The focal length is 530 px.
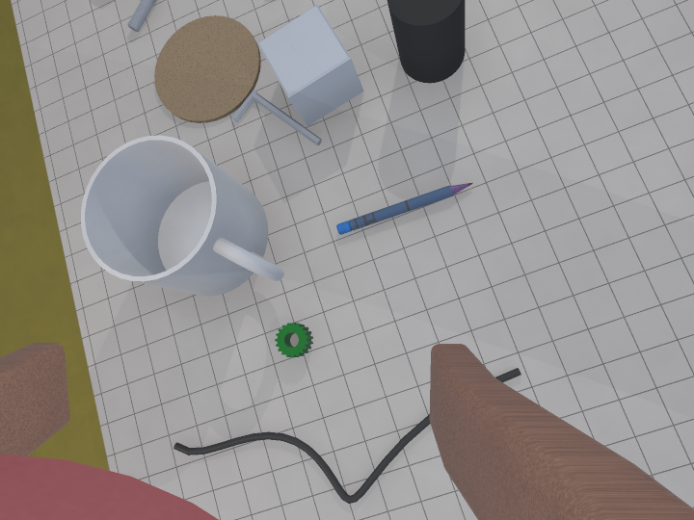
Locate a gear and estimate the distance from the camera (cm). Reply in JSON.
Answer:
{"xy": [286, 336], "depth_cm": 37.3}

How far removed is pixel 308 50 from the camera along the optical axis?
36.2cm

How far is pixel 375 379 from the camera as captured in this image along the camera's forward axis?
0.365m

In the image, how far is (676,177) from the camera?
34.5 cm

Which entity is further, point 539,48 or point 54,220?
point 54,220

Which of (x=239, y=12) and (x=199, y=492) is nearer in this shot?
(x=199, y=492)

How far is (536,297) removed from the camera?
0.351m

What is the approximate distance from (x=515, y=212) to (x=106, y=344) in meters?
0.320

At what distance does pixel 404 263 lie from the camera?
374 millimetres

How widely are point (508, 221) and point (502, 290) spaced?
0.047m

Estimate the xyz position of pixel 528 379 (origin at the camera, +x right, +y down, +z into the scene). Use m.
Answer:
(0.117, 0.077, 0.344)

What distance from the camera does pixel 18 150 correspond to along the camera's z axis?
57.23 inches

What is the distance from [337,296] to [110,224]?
16.1 centimetres

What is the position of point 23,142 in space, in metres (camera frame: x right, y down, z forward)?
(-0.882, -0.322, 1.455)

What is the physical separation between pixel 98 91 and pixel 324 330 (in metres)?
0.285

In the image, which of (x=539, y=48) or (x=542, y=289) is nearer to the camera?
(x=542, y=289)

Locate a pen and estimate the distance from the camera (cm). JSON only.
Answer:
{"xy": [400, 208], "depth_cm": 37.3}

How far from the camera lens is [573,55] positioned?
0.373 meters

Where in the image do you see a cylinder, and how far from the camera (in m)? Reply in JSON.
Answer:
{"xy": [429, 37], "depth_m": 0.334}

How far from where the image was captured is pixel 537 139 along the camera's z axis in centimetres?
36.8

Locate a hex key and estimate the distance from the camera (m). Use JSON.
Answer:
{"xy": [278, 114], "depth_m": 0.408}

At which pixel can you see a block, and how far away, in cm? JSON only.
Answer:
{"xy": [311, 65], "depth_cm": 35.9}

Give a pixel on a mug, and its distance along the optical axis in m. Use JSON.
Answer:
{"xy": [170, 217], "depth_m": 0.415}
